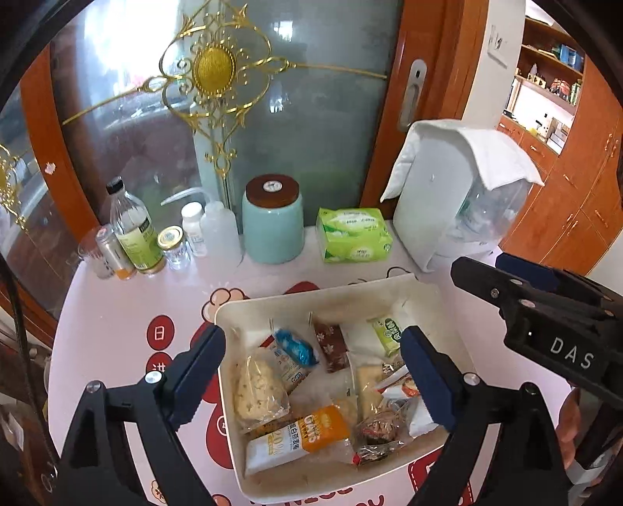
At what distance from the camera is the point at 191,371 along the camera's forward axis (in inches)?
3.03

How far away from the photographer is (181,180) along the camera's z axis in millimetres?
373

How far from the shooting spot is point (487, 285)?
0.098 meters

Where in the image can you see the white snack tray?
[273,302]

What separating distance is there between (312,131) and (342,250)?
0.221m

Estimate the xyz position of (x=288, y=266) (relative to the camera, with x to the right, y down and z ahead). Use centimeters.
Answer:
(-3.8, 0.4, 43.2)

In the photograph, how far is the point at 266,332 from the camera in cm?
34.3

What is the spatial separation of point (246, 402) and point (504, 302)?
0.829ft

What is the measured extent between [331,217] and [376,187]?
0.467ft

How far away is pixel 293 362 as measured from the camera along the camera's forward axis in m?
0.309

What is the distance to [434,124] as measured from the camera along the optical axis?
0.920 ft

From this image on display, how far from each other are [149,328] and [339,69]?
529 millimetres

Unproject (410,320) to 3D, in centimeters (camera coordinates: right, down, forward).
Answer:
(17.2, 9.6, 37.5)

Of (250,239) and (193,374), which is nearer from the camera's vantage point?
(193,374)

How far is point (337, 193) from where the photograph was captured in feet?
1.663

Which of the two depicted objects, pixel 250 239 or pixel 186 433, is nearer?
pixel 186 433

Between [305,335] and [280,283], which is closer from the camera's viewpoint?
[305,335]

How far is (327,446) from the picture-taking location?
7.78 inches
